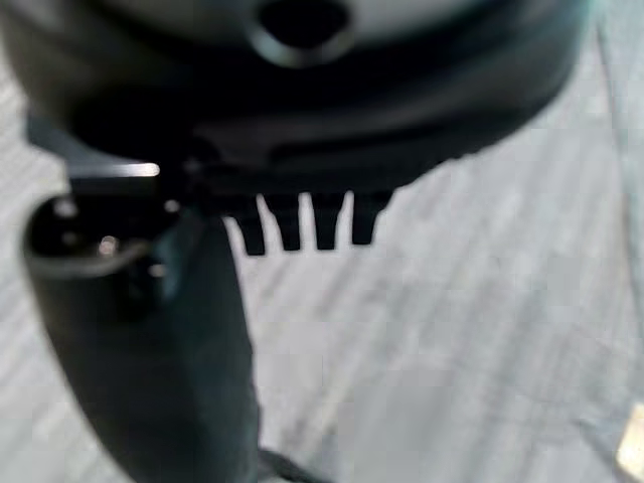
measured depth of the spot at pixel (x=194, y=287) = 7.1 centimeters
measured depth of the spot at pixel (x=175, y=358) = 7.1 centimeters
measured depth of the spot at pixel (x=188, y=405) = 7.8 centimeters
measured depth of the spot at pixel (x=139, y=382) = 7.0 centimeters
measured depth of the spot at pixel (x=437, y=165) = 6.5 centimeters
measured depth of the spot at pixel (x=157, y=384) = 7.2 centimeters
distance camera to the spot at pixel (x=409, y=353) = 57.6 centimeters
